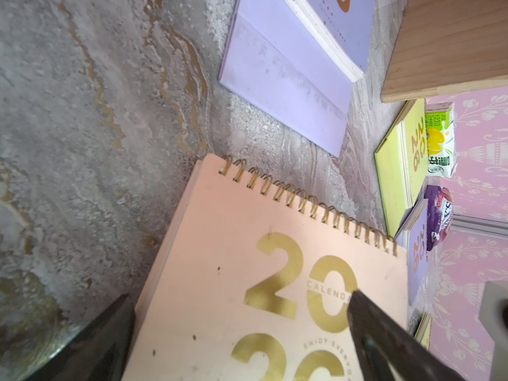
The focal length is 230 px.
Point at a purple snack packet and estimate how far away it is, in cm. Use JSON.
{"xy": [438, 195], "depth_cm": 48.9}
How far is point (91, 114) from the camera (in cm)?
9.4
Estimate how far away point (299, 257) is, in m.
0.127
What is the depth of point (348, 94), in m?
0.228
